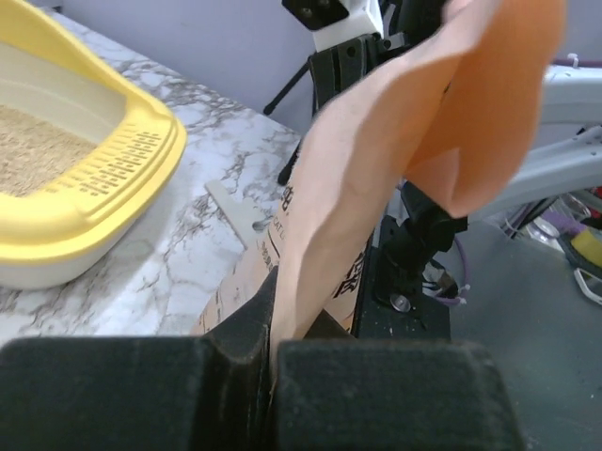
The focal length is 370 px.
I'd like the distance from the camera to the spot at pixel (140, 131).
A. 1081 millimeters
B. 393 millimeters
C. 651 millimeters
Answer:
B
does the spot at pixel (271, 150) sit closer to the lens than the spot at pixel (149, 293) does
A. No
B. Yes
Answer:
A
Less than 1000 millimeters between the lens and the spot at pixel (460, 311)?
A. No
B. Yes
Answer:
B
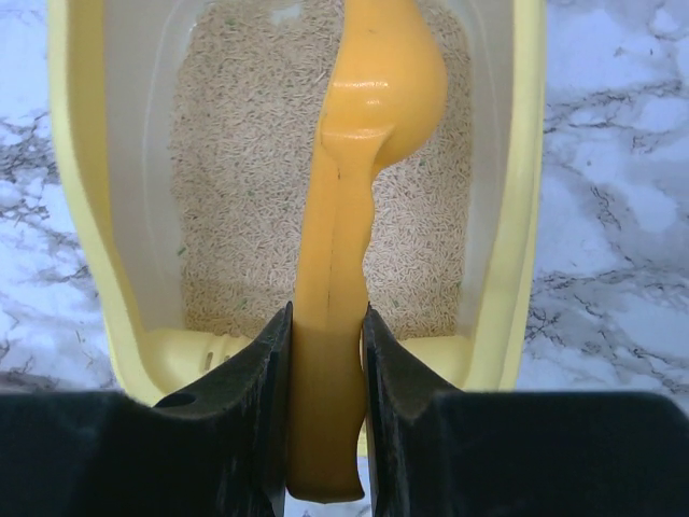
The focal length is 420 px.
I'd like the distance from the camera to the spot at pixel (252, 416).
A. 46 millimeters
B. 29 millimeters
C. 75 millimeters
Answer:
C
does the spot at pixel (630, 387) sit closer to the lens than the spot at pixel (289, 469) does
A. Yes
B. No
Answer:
B
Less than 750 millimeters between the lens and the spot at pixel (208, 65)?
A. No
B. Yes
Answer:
B
